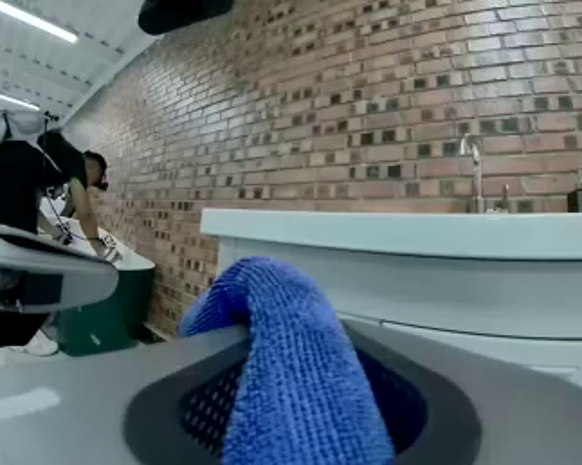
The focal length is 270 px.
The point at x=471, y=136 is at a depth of 27 inches.
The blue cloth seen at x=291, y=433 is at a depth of 2 inches.
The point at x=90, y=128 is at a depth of 120 inches.
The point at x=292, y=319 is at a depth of 3 inches.
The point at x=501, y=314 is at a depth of 11 inches.
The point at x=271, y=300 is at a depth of 3 inches.
